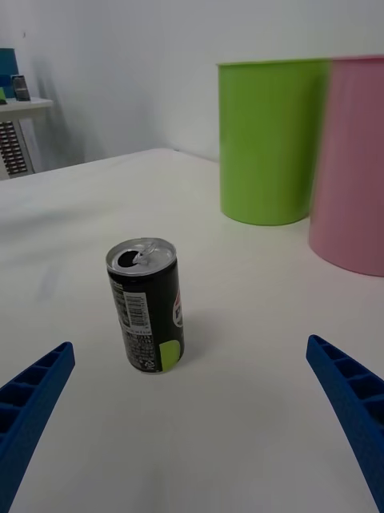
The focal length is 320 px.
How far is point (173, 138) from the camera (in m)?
0.935
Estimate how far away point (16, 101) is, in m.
1.380
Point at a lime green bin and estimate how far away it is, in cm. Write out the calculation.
Pixel: (270, 129)
Opposite edges: (273, 61), (276, 224)
Apparent span = √((276 − 273)² + (224 − 61)²) = 163 px
Physical span ≈ 21.9 cm
Depth = focal length × physical span / apparent span = 320 × 21.9 / 163 = 43.0 cm
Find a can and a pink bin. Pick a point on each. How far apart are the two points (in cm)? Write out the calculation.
Can: at (144, 284), depth ≈ 21.7 cm
Pink bin: at (347, 216), depth ≈ 35.6 cm
Offset in the image plane ≈ 22.1 cm
Depth offset = 35.6 − 21.7 = 13.9 cm
Distance = √(offset in the image plane² + depth offset²) = √(22.1² + 13.9²) = 26.1 cm
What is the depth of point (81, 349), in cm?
29.3
